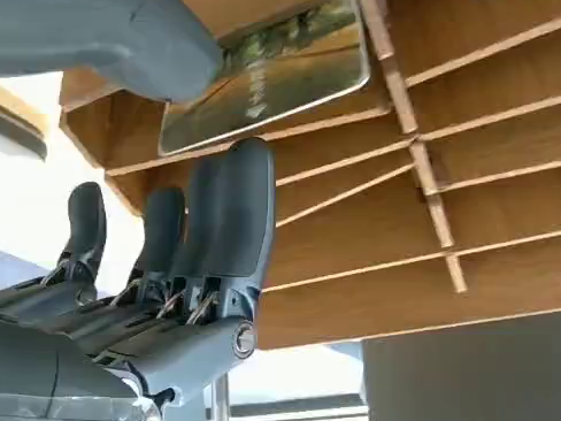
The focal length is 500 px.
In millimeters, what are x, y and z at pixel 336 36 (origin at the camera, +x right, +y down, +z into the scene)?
(13, -42, 124)

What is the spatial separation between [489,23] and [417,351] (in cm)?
18.0

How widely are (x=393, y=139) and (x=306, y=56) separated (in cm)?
4.9

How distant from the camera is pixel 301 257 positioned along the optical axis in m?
0.208

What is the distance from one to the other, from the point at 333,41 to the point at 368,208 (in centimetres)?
9.4

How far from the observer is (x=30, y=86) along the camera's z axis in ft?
0.818

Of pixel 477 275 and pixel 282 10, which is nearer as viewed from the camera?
pixel 282 10

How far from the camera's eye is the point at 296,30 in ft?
0.436

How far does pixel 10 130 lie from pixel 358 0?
0.214 meters

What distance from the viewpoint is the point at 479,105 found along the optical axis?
0.156m

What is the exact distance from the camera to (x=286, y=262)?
0.210 metres

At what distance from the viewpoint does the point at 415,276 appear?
0.701 feet

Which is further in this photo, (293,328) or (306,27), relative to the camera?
(293,328)

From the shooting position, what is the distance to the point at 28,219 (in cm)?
37.1

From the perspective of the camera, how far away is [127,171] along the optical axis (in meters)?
0.176

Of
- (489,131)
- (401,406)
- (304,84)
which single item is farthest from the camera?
(401,406)

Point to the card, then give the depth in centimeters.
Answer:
(266, 69), 12.8 centimeters

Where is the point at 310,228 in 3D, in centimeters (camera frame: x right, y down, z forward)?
(1.2, 0.8, 21.1)
